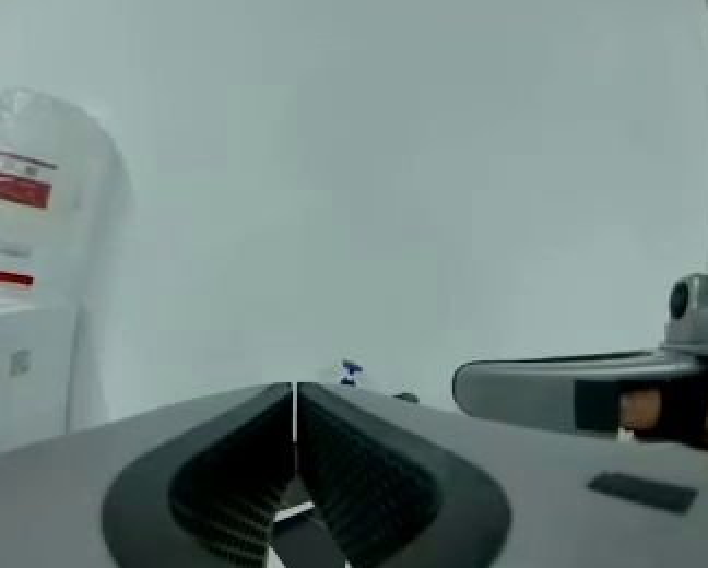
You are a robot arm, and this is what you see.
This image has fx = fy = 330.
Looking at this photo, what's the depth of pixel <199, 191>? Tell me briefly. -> Around 64.8 centimetres.
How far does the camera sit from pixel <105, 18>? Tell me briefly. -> The camera is 61.3 centimetres from pixel <105, 18>.
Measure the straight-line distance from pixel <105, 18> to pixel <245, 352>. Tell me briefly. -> approx 107.6 centimetres
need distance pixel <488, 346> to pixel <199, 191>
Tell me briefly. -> ~68.4 centimetres
